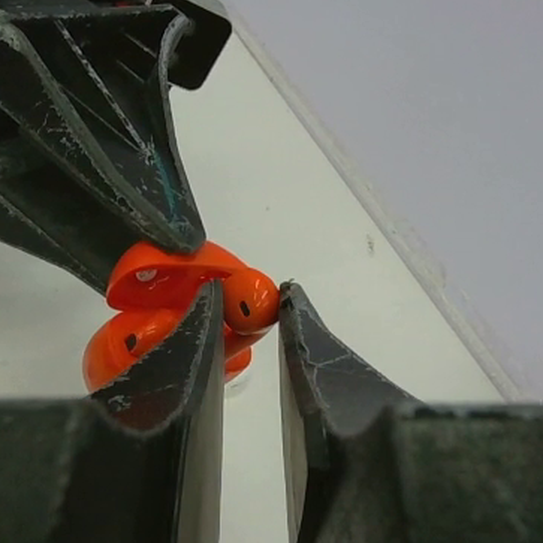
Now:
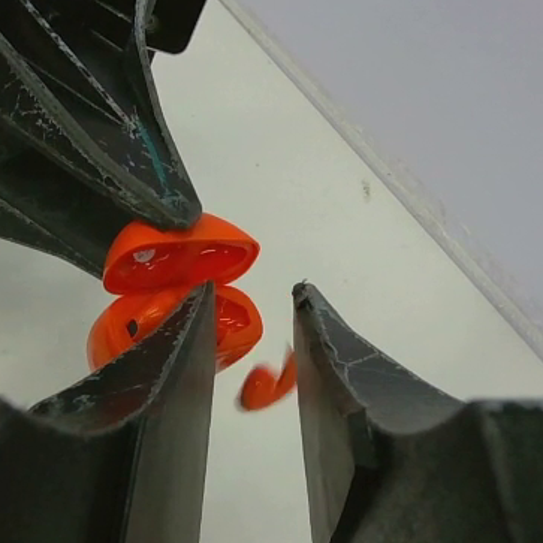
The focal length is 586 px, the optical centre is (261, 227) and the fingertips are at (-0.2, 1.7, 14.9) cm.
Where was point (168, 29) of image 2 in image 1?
[187, 66]
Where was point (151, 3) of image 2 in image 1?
[175, 41]
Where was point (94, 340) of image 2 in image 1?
[92, 353]
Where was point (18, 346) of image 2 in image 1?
[13, 355]
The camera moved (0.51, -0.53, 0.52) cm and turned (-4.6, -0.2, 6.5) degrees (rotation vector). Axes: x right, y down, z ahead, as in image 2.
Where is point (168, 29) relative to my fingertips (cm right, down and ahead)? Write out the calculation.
Same point in image 1: (187, 66)
Lens distortion: small
With the camera's turn undone = (187, 66) rotated by (4.6, 0.2, -6.5) degrees = (166, 24)
Disparity in y = 24 - 29 = -5 px, too small to triangulate
Depth ~ 26.3 cm
Right of the camera = (x - centre x) * depth / focal length = (168 - 261) * 26.3 / 586 = -4.2 cm
Down from the camera = (y - centre y) * depth / focal length = (29 - 227) * 26.3 / 586 = -8.9 cm
From the fingertips = (right, down, depth) - fingertips = (-4.2, -8.9, 26.3) - (-0.2, 1.7, 14.9) = (-4.0, -10.6, 11.4) cm
If I closed now, would that point be between the fingertips? no
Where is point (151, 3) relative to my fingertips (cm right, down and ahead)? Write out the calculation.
Same point in image 1: (175, 41)
Lens distortion: small
With the camera's turn undone = (175, 41) rotated by (4.6, 0.2, -6.5) degrees = (151, -1)
Disparity in y = -1 - 3 = -4 px, too small to triangulate
Depth ~ 21.0 cm
Right of the camera = (x - centre x) * depth / focal length = (151 - 261) * 21.0 / 586 = -3.9 cm
Down from the camera = (y - centre y) * depth / focal length = (3 - 227) * 21.0 / 586 = -8.0 cm
From the fingertips = (right, down, depth) - fingertips = (-3.9, -8.0, 21.0) - (-0.2, 1.7, 14.9) = (-3.7, -9.7, 6.1) cm
If I closed now, would that point be between the fingertips? no
